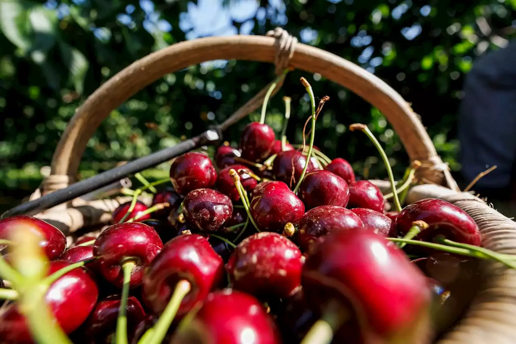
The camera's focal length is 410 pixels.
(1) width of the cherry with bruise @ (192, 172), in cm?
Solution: about 2.1cm
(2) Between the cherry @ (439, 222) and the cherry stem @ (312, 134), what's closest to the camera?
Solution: the cherry
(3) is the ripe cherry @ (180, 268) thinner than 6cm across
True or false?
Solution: true
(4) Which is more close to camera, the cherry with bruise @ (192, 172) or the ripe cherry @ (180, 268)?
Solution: the ripe cherry
